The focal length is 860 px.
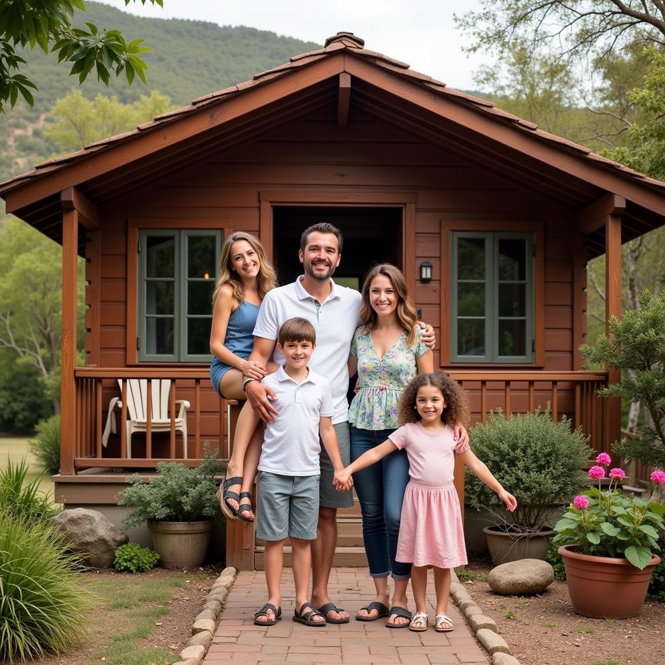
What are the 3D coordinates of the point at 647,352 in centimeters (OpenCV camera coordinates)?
(250, 16, 680)

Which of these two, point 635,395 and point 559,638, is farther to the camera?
point 635,395

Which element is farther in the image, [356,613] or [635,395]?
[635,395]

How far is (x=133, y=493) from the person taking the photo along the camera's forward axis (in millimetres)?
6793

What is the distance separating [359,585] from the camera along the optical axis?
5887mm

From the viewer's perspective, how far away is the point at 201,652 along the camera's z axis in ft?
14.0

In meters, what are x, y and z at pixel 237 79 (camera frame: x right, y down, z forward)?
(-7.94, -21.12, 71.50)

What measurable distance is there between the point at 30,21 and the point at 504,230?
211 inches

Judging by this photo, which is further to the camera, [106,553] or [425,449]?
[106,553]

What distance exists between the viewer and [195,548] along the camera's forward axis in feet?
22.5

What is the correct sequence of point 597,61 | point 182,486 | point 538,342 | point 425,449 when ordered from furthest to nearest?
point 597,61, point 538,342, point 182,486, point 425,449

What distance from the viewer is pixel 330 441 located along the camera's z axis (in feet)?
15.0

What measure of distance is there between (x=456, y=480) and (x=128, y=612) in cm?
268

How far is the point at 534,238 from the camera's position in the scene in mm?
8734

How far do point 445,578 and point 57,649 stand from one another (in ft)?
6.94

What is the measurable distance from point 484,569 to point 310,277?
330cm

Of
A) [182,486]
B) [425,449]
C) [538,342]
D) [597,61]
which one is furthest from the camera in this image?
[597,61]

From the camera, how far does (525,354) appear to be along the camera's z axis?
8.73 m

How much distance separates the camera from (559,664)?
14.6 ft

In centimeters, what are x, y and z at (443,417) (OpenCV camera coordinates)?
(61, 47, 470)

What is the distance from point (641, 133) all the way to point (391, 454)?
368 inches

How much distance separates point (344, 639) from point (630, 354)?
3668 mm

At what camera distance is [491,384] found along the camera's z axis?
28.5 ft
